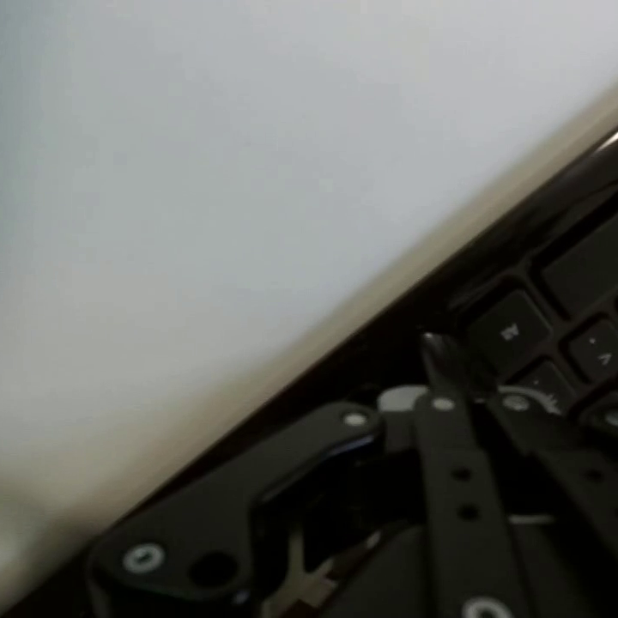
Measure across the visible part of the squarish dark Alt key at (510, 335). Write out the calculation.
True span ≈ 1.6 cm
Edges: (489, 309), (525, 352)
Span in pixels = √((525 - 489)² + (352 - 309)²) = 56 px
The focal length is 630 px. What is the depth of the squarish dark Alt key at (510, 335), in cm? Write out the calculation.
Distance = focal length × true span / span in pixels = 630 × 1.6 / 56 = 18.0 cm
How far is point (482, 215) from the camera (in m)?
0.174
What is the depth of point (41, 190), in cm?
15.9
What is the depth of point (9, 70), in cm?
15.0
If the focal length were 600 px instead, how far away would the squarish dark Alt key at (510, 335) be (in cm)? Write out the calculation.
Distance = focal length × true span / span in pixels = 600 × 1.6 / 56 = 17.1 cm
